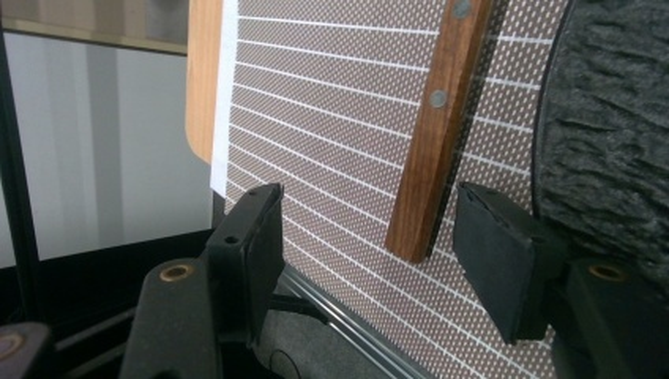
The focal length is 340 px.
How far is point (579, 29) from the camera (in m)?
0.074
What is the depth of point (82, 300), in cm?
91.5
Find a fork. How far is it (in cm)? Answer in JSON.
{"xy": [437, 125], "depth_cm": 11.3}
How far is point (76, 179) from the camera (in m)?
1.027
